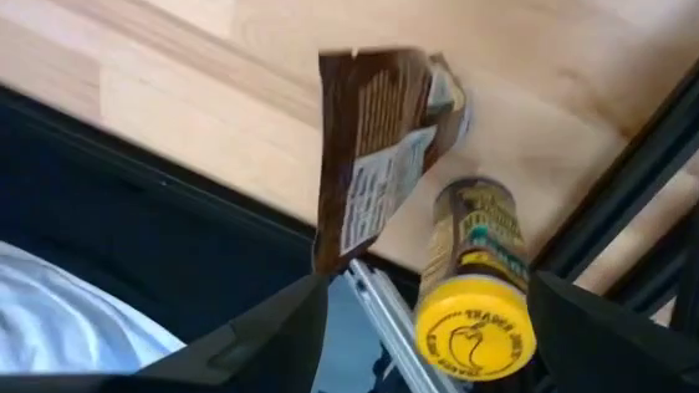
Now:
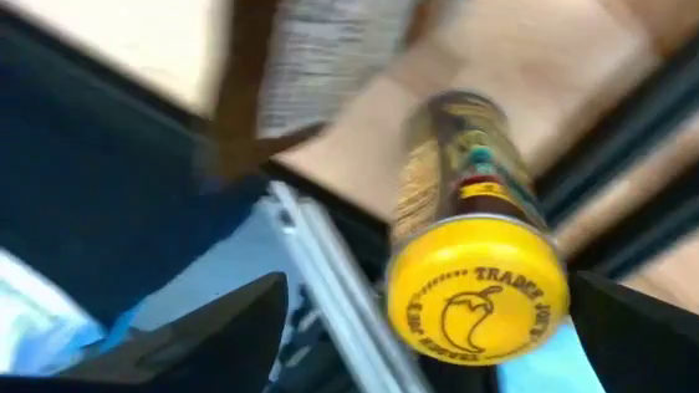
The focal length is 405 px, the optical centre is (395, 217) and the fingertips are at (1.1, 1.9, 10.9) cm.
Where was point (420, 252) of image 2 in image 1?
[433, 300]
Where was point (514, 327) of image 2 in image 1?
[499, 351]
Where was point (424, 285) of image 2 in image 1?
[436, 322]
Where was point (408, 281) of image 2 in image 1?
[426, 320]
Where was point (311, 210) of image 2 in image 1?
[378, 279]
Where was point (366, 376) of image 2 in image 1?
out of view
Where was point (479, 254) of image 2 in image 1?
[469, 301]
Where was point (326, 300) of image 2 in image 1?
[393, 346]
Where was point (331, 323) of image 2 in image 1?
[400, 367]
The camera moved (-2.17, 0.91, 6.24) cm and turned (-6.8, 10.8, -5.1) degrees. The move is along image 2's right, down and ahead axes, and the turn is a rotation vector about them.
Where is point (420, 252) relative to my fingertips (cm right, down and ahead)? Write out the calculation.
Same point in image 1: (433, 300)
Lens distortion: small
With the camera's turn undone = (433, 300) rotated by (6.8, -10.8, 5.1) degrees = (351, 251)
Disparity in x = 351 - 420 = -69 px
Pixels from centre = 351 - 395 = -44 px
Depth = (focal length × move right - pixels from centre × move ahead) / disparity = (405 × (-2.17) - (-44) × 6.24) / (-69) = (-878.85 - (-274.56)) / (-69) = -604.29 / (-69) = 8.8 cm
Right of the camera = (x - centre x) × depth / focal length = (420 - 395) × 8.8 / 405 = 0.5 cm
Down from the camera = (y - centre y) × depth / focal length = (252 - 217) × 8.8 / 405 = 0.8 cm
From the fingertips = (right, down, depth) - fingertips = (0.5, 0.8, 8.8) - (1.1, 1.9, 10.9) = (-0.6, -1.1, -2.1) cm
Is that point where the fingertips would close? maybe
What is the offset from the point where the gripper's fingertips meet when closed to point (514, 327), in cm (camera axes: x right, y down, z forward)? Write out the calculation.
Same point in image 1: (499, 351)
Lens distortion: small
With the camera's turn undone = (499, 351) rotated by (6.8, -10.8, 5.1) degrees = (409, 301)
Disparity in x = 409 - 514 = -105 px
Pixels from centre = 409 - 395 = 14 px
Depth = (focal length × move right - pixels from centre × move ahead) / disparity = (405 × (-2.17) - 14 × 6.24) / (-105) = (-878.85 - 87.36) / (-105) = -966.21 / (-105) = 9.2 cm
Right of the camera = (x - centre x) × depth / focal length = (514 - 395) × 9.2 / 405 = 2.7 cm
Down from the camera = (y - centre y) × depth / focal length = (327 - 217) × 9.2 / 405 = 2.5 cm
From the fingertips = (right, down, depth) - fingertips = (2.7, 2.5, 9.2) - (1.1, 1.9, 10.9) = (1.6, 0.6, -1.7) cm
Is that point where the fingertips would close? yes
